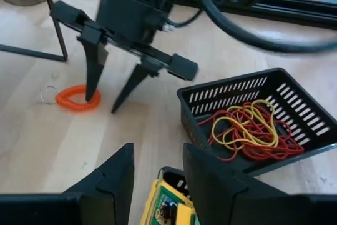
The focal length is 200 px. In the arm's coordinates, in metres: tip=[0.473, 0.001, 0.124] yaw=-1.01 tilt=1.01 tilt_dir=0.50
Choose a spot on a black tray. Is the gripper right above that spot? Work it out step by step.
Black tray: at (250, 119)
Where the gripper would land: (138, 206)
Gap right in the picture ≈ 0.144 m
Gap up in the picture ≈ 0.103 m
Picture right, in the arm's axes = (cos(yaw), sin(yaw)) = (cos(-1.01), sin(-1.01)) = (0.532, -0.847)
Picture up, in the arm's axes = (-sin(yaw), cos(yaw)) = (0.847, 0.532)
Move = gap right × picture right + gap up × picture up = 0.144 × (0.532, -0.847) + 0.103 × (0.847, 0.532) = (0.164, -0.067) m
Target = tip + move = (0.473, 0.001) + (0.164, -0.067) = (0.637, -0.066) m
Distance to move = √(0.164² + (-0.067)²) = 0.177 m
Lined up (within 0.02 m)? 0.177 ≥ 0.02, so no
